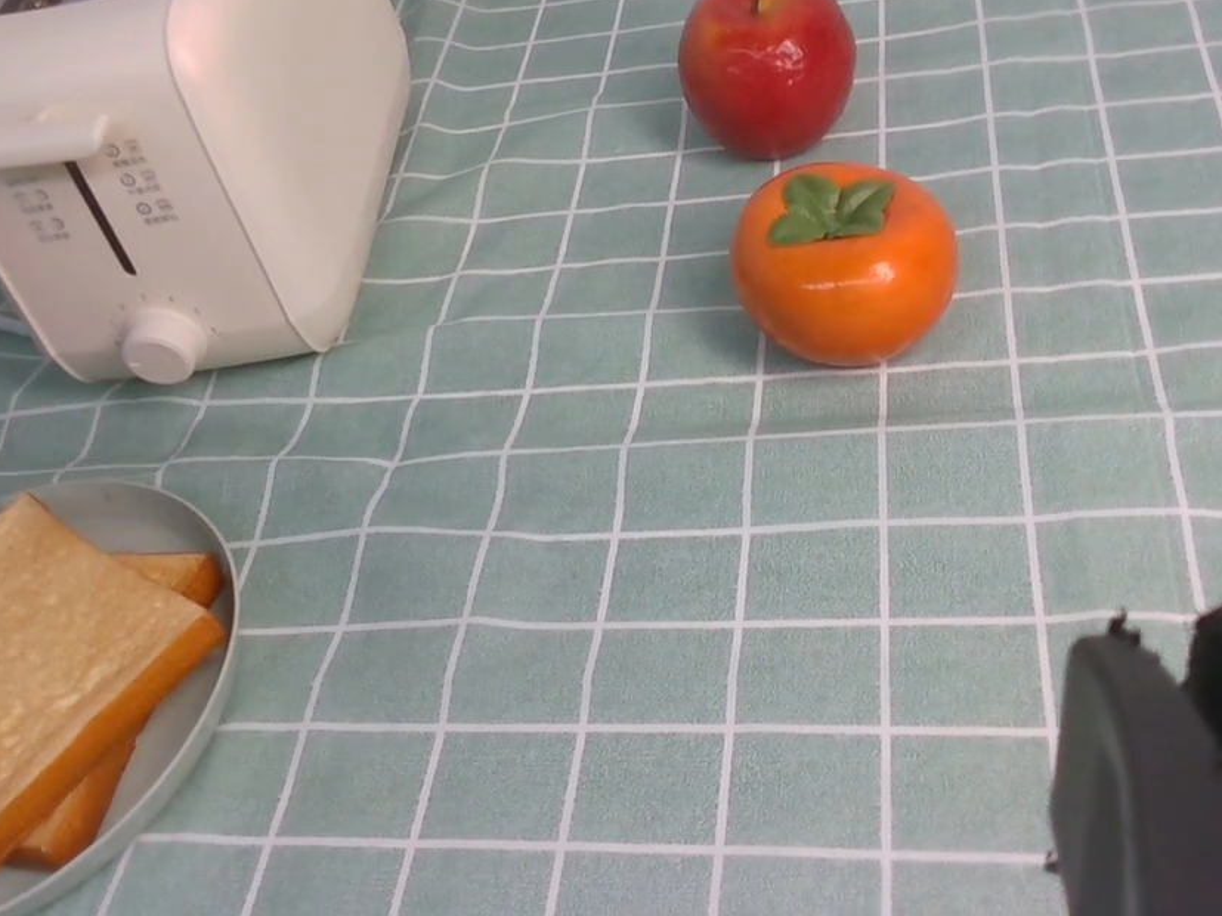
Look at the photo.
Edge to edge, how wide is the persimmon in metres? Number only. 0.082
